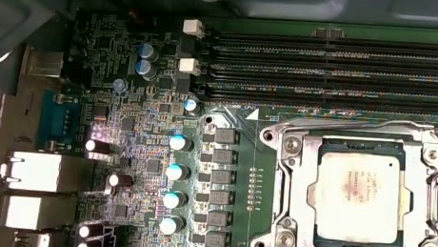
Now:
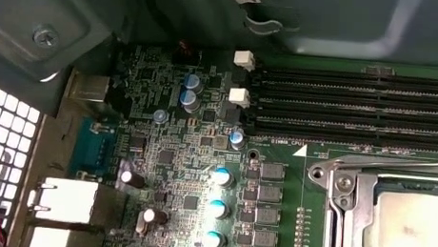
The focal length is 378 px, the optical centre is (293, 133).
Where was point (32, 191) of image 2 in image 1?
[3, 164]
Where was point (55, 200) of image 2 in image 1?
[24, 172]
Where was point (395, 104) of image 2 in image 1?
[343, 67]
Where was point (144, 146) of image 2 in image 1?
[107, 114]
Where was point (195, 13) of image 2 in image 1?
out of view
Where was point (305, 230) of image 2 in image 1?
[257, 188]
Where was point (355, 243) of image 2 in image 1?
[301, 199]
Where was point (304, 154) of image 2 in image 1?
[256, 118]
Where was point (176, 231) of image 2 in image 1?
[142, 191]
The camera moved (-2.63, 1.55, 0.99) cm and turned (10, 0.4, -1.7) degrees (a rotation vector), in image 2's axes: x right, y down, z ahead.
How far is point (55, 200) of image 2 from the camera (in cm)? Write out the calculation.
Same point in image 1: (24, 172)
Lens distortion: small
Corrected for the turn = (24, 172) rotated by (-10, -0.4, 1.7) degrees = (9, 232)
Disparity in x = 9 - 55 = -46 px
Pixels from centre = 9 - 293 = -284 px
Depth = (focal length × move right - pixels from centre × move ahead) / disparity = (378 × (-2.63) - (-284) × 0.99) / (-46) = (-994.14 - (-281.16)) / (-46) = -712.98 / (-46) = 15.5 cm
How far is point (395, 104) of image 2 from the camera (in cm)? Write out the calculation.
Same point in image 1: (343, 67)
Lens distortion: small
Corrected for the turn = (343, 67) rotated by (-10, -0.4, 1.7) degrees = (341, 135)
Disparity in x = 341 - 395 = -54 px
Pixels from centre = 341 - 293 = 48 px
Depth = (focal length × move right - pixels from centre × move ahead) / disparity = (378 × (-2.63) - 48 × 0.99) / (-54) = (-994.14 - 47.52) / (-54) = -1041.66 / (-54) = 19.3 cm
